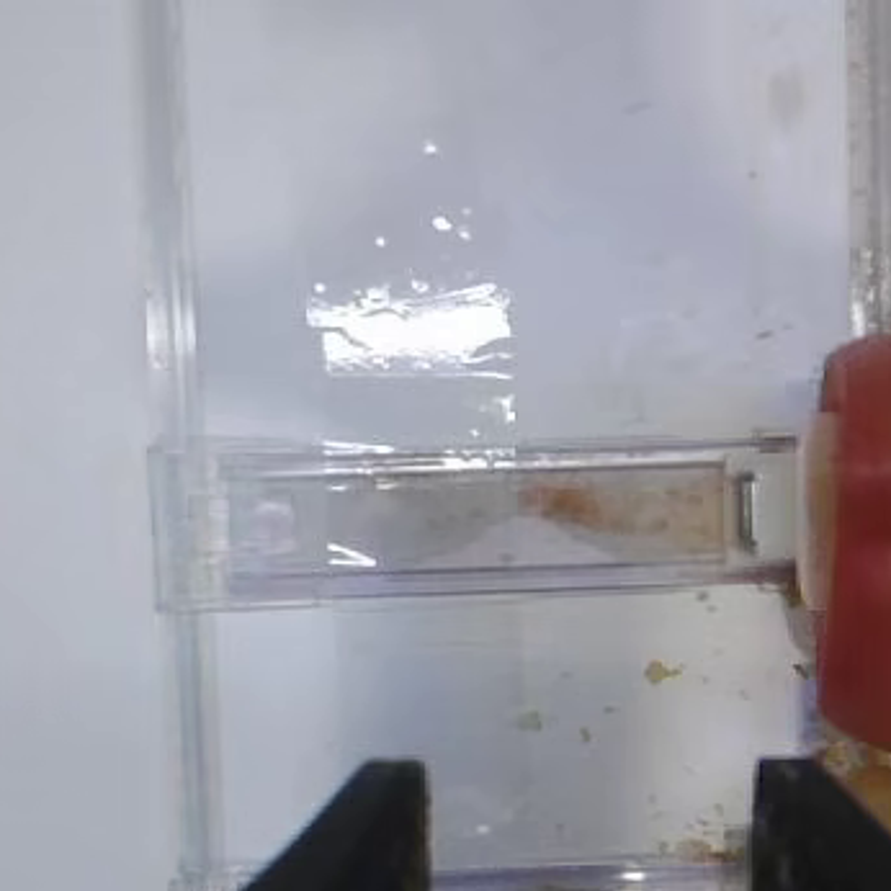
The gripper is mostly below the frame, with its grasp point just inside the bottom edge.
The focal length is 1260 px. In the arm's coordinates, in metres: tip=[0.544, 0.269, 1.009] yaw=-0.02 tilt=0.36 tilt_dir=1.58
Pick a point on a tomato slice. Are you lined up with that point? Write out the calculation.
Tomato slice: at (874, 392)
Spot straight below the gripper: (589, 663)
Offset right in the image ≈ 0.053 m
Offset up in the image ≈ 0.057 m
Image right, in the arm's axes = (cos(yaw), sin(yaw)) = (cos(-0.02), sin(-0.02)) = (1.000, -0.020)
Image up, in the arm's axes = (-sin(yaw), cos(yaw)) = (0.020, 1.000)
Move = offset right × image right + offset up × image up = 0.053 × (1.000, -0.020) + 0.057 × (0.020, 1.000) = (0.054, 0.056) m
Goal = tip + move = (0.544, 0.269) + (0.054, 0.056) = (0.598, 0.325) m
Length of the move = √(0.054² + 0.056²) = 0.078 m
Lined up (within 0.02 m)? 0.078 ≥ 0.02, so no
